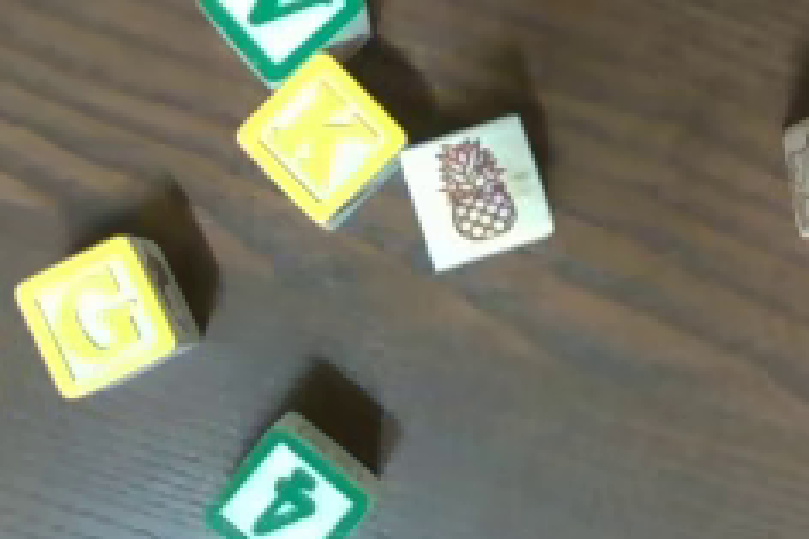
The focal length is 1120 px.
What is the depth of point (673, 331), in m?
0.295
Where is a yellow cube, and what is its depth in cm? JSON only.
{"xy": [320, 135], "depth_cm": 26.5}
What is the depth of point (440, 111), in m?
0.295
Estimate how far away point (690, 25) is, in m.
0.297
